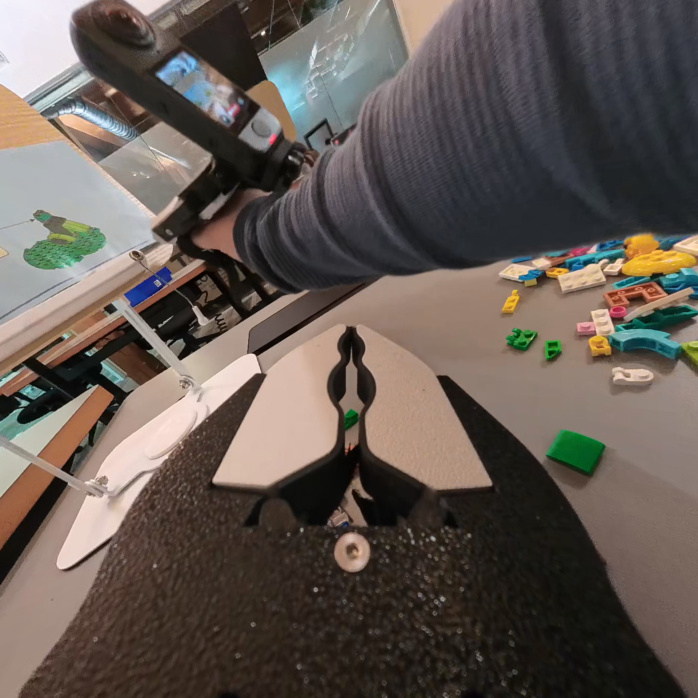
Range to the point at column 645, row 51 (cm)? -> 6 cm
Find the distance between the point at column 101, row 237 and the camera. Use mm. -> 283 mm
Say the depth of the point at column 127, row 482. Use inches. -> 11 in
